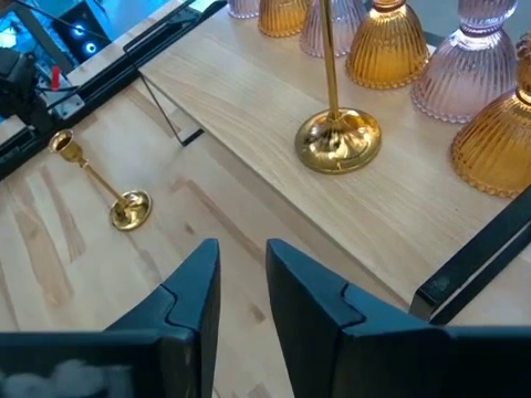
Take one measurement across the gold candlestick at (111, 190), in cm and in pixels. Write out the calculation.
Physical size ≈ 16.3 cm
Edges: (55, 134), (143, 222)
Size in pixels = √((143 - 55)² + (222 - 134)²) = 124 px
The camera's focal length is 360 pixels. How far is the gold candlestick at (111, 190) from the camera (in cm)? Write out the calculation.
Distance = focal length × physical size / size in pixels = 360 × 16.3 / 124 = 47.3 cm
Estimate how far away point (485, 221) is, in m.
0.23
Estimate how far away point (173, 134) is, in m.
0.59
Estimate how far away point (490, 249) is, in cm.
18.6
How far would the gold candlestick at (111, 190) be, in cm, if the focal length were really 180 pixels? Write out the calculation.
Distance = focal length × physical size / size in pixels = 180 × 16.3 / 124 = 23.7 cm
